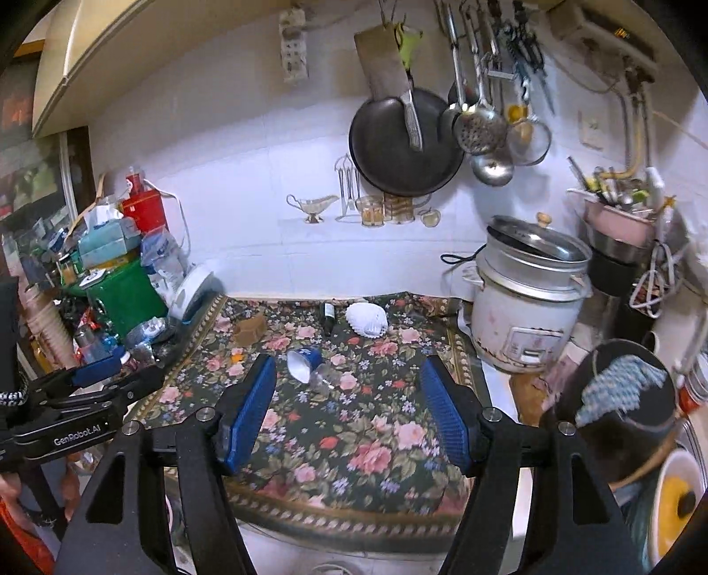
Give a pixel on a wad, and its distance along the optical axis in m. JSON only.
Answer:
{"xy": [366, 320], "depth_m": 0.616}

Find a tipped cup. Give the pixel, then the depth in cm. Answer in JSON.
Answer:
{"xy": [303, 363], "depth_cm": 52.1}

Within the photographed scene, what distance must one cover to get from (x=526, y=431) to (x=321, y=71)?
0.658 metres

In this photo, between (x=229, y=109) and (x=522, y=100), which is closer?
(x=522, y=100)

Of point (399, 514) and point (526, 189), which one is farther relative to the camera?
point (526, 189)

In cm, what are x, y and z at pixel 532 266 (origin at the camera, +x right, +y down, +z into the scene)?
(29.6, -4.1, 35.6)

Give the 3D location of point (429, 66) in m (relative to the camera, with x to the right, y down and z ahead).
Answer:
(0.164, -0.449, 0.382)

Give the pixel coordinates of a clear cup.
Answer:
[323,379]

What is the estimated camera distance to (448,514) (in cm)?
25.8

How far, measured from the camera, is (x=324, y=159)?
55.9 centimetres

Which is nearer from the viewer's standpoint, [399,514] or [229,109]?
[399,514]

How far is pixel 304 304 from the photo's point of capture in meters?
0.736

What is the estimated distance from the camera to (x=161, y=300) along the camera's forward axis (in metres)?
0.670

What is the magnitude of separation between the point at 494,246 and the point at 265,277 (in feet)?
1.925

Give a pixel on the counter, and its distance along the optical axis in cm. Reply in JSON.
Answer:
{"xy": [500, 381], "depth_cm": 45.6}

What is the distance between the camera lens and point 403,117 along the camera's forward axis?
0.411 meters

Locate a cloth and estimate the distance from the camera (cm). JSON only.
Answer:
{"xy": [354, 425], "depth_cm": 42.2}

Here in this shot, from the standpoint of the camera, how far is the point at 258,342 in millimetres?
644

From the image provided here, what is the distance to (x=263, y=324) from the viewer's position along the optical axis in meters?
0.679

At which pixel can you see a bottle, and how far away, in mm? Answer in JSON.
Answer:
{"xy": [328, 315], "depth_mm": 664}

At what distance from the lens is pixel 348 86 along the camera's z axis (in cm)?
45.8

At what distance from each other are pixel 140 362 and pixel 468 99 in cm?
93.0

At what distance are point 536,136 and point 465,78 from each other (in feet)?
0.587
